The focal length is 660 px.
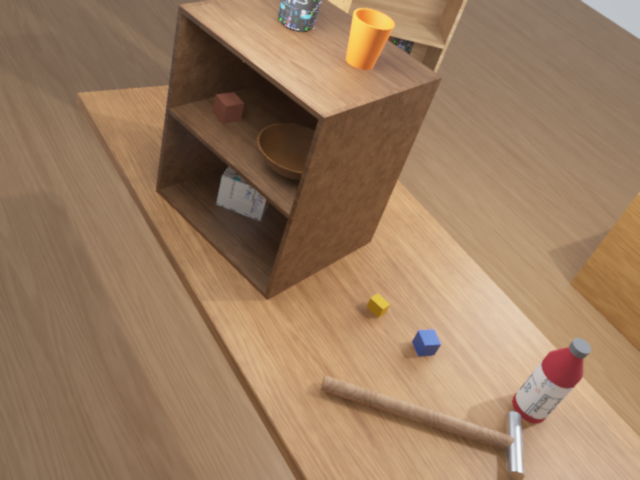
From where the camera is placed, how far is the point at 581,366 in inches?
40.53

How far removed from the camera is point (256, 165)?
1099 millimetres

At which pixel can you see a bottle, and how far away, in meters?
[551, 381], 1.044 meters

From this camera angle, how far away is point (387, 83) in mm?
1025

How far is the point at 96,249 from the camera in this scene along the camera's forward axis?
216.6 cm

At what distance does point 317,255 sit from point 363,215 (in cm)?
11.9

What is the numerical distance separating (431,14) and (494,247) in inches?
43.83

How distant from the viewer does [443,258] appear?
136.7 centimetres

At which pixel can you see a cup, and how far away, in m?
(367, 37), 0.994 m

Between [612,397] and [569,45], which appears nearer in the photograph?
[612,397]

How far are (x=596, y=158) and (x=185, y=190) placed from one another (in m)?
2.905

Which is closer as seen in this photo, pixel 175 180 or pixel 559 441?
pixel 559 441

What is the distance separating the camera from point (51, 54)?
292.0cm

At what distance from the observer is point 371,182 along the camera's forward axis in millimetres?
1155

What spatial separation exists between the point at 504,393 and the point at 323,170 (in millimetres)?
510

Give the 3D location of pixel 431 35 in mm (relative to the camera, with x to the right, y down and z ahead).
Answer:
(498, -914, 2929)

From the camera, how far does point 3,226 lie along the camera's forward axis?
213.3 centimetres

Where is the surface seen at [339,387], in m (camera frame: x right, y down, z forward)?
(0.031, 0.232, 1.030)
